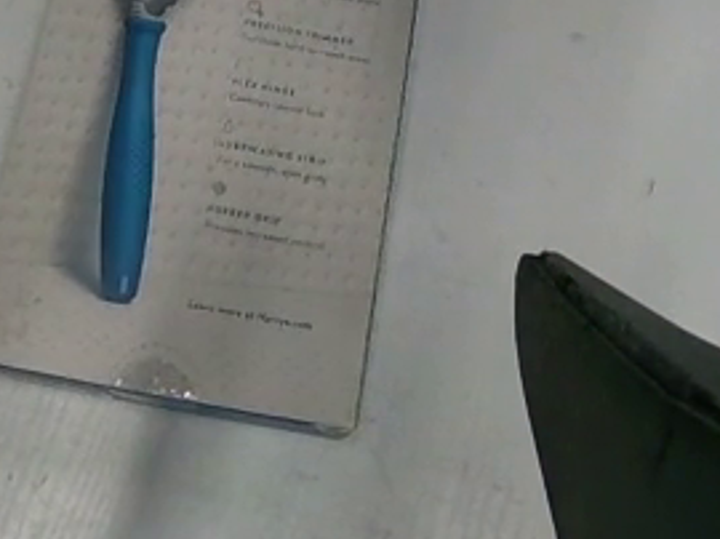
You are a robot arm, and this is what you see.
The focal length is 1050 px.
whats closer to the camera pixel (x=609, y=486) or pixel (x=190, y=505)
=> pixel (x=609, y=486)
Can you tell how far pixel (x=102, y=1) is from the camera in millimeters? Roughly is fine. Don't use digits.
=> three hundred six millimetres
Pixel (x=182, y=302): less than 200 millimetres from camera?
=> nope
Let me know the depth of pixel (x=462, y=377). [millimeters] Roughly is fine. Don't use digits.
=> three hundred thirty-two millimetres
Quick one: depth of pixel (x=142, y=116) in millimeters? Roughly is fine. Don't use digits.
=> two hundred ninety-eight millimetres
